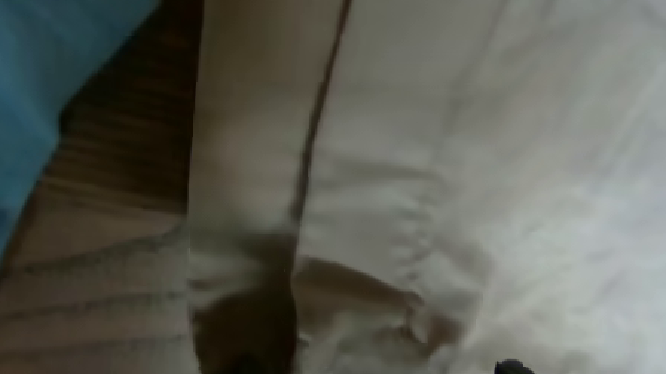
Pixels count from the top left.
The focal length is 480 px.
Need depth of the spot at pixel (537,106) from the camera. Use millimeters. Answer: roughly 110 mm
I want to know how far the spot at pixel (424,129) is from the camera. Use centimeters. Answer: roughly 11.0 cm
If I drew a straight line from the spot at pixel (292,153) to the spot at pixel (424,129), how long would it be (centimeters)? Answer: roughly 3.0 cm
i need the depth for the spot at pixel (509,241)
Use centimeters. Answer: roughly 12.3 cm
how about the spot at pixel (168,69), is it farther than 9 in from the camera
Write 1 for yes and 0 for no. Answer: 0
